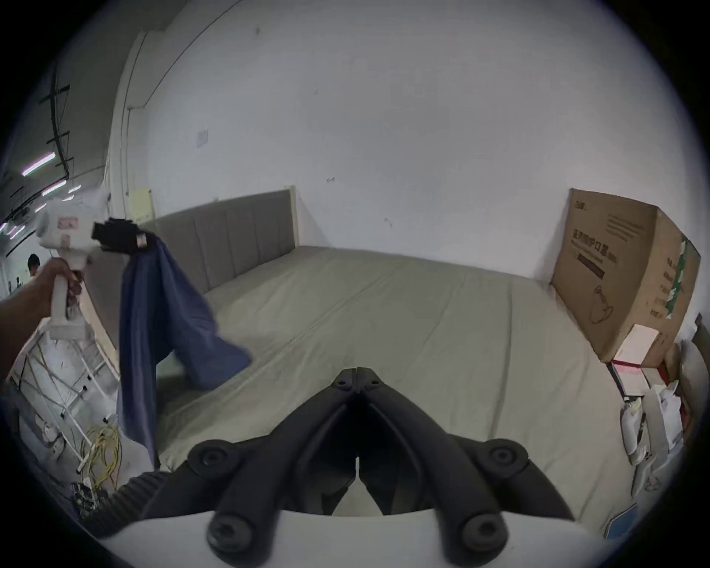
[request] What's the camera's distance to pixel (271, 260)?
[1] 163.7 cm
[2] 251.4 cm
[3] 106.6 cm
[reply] [3] 106.6 cm
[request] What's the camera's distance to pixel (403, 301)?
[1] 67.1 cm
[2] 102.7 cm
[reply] [1] 67.1 cm
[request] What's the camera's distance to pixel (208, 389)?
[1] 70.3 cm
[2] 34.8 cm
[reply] [2] 34.8 cm
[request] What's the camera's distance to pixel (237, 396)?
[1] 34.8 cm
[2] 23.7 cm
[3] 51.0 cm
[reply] [1] 34.8 cm
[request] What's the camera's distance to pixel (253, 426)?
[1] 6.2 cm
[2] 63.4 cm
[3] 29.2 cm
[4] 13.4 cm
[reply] [3] 29.2 cm
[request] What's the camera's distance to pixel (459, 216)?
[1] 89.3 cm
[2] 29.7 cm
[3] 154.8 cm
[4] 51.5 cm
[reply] [1] 89.3 cm
